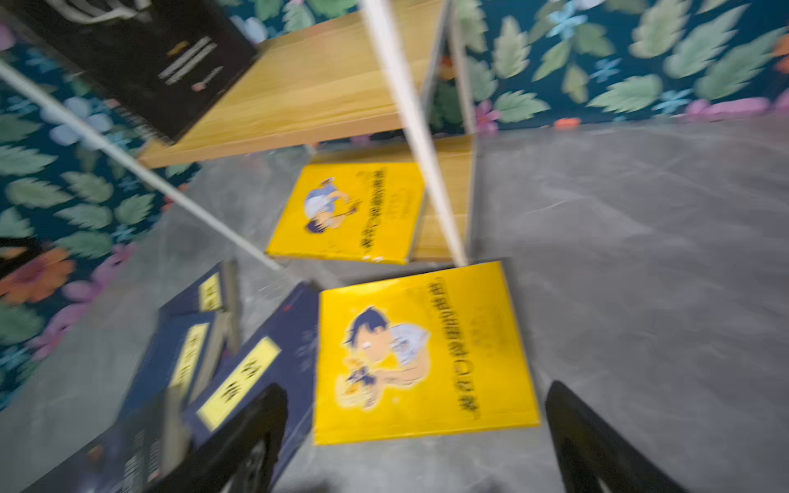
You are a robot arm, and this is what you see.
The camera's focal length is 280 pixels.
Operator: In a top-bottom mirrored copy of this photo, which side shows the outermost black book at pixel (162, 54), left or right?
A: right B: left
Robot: B
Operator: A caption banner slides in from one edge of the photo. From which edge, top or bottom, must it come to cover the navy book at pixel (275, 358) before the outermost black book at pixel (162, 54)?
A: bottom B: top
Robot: A
